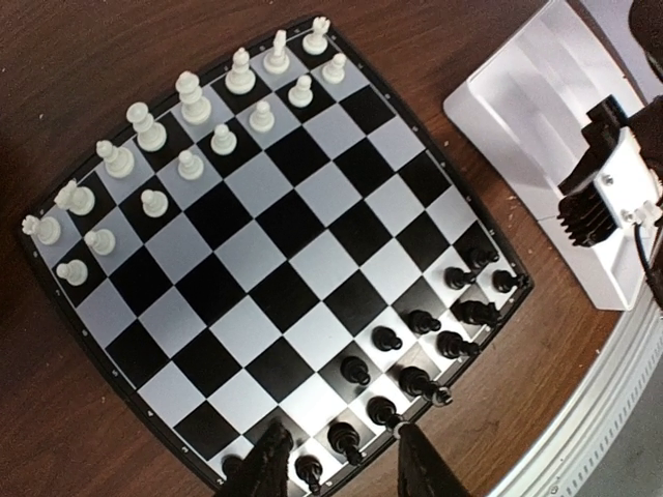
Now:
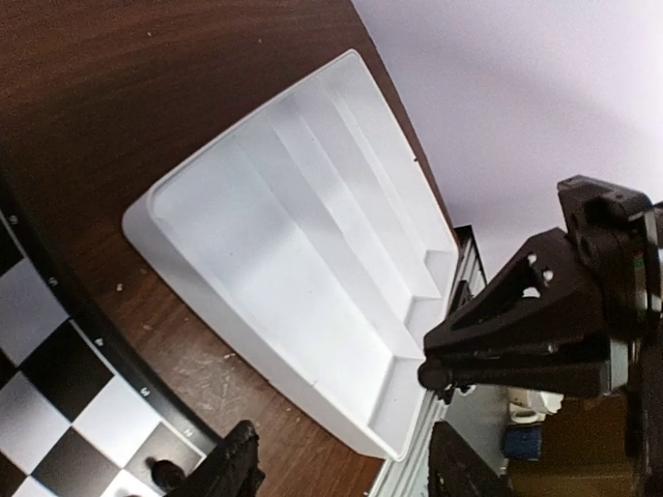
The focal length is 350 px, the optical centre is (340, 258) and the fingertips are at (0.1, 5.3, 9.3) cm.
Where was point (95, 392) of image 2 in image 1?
[439, 194]
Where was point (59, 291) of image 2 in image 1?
[419, 134]
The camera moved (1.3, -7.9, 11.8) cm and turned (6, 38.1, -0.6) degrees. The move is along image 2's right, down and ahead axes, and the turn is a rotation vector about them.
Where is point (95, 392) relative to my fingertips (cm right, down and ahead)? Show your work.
In image 1: (439, 194)
Lens distortion: too large to triangulate
Depth ~ 11.8 cm
Right of the camera ~ -10.6 cm
Down from the camera ~ 5.8 cm
Offset = (right, down, depth) - fingertips = (-10.6, 5.8, 11.8) - (0.1, 5.3, 9.3) = (-10.7, 0.5, 2.5) cm
Is that point where the fingertips would close? no
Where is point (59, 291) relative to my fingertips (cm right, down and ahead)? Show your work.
In image 1: (419, 134)
Lens distortion: too large to triangulate
Depth ~ 11.4 cm
Right of the camera ~ -11.8 cm
Down from the camera ~ 1.4 cm
Offset = (right, down, depth) - fingertips = (-11.8, 1.4, 11.4) - (0.1, 5.3, 9.3) = (-11.9, -3.9, 2.1) cm
Is that point where the fingertips would close? no
